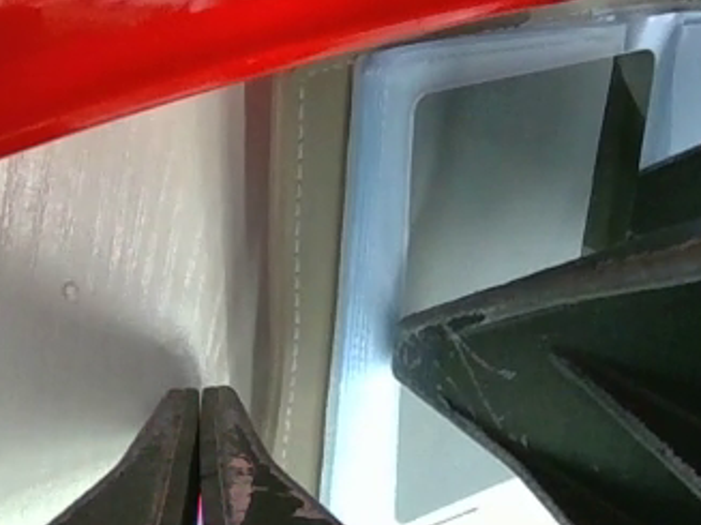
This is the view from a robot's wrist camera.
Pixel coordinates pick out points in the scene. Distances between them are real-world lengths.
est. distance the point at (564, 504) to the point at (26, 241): 3 inches
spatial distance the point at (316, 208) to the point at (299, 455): 2 inches
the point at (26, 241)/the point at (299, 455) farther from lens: the point at (299, 455)
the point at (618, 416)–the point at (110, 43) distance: 3 inches
